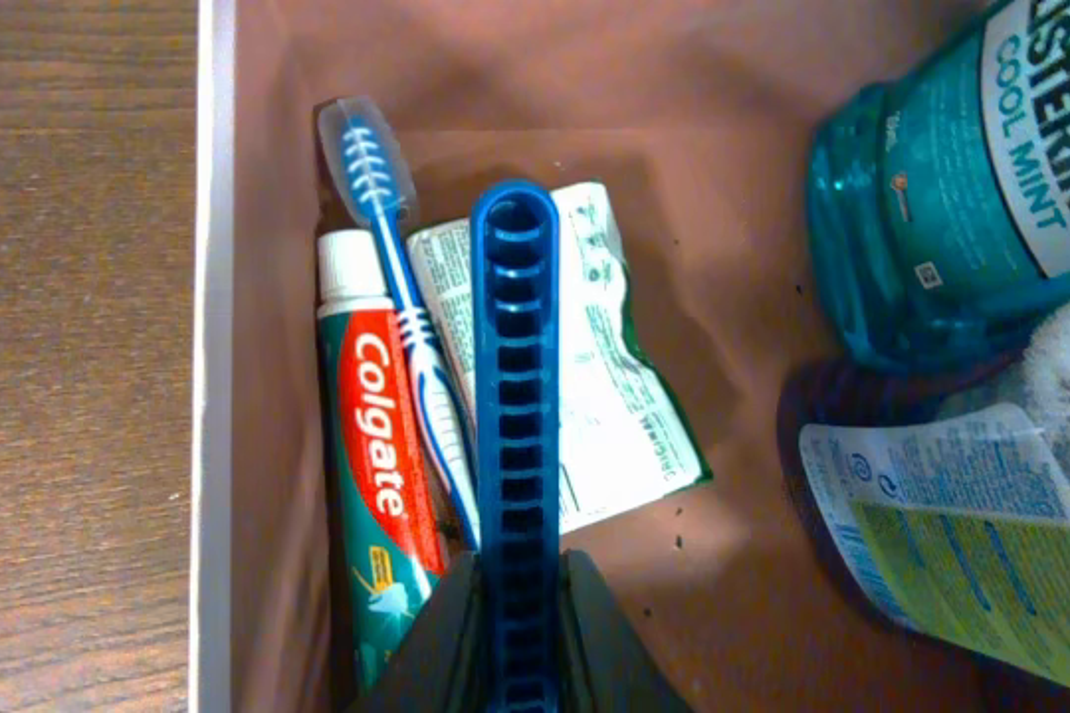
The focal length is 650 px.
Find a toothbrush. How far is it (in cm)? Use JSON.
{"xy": [361, 149], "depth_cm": 17.1}
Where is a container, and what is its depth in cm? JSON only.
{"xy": [656, 98], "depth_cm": 18.9}
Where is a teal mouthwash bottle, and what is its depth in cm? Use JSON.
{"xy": [983, 187], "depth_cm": 13.4}
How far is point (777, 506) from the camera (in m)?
0.19
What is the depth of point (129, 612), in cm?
17.1
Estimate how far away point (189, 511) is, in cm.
17.8
